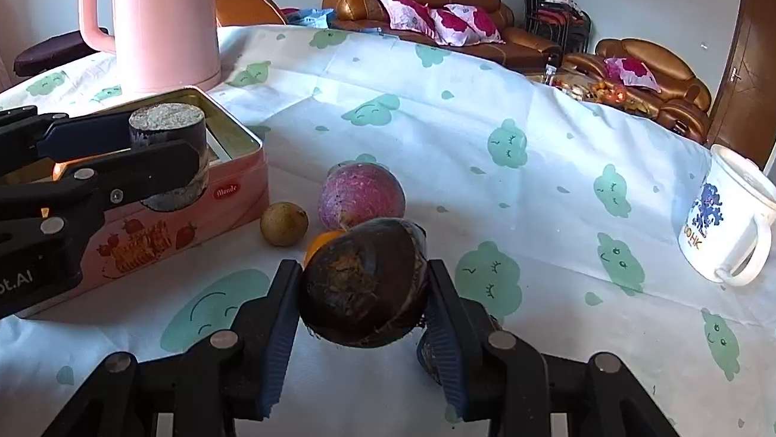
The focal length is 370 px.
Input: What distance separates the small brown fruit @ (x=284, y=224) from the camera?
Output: ~8.2 in.
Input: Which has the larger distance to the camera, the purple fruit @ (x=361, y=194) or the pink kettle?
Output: The pink kettle.
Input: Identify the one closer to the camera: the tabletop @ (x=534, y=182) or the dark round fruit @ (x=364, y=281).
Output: The dark round fruit.
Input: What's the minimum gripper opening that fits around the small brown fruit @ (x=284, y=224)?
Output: ~1.1 in.
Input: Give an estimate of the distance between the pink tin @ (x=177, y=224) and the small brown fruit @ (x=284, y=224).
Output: ~2.5 in.
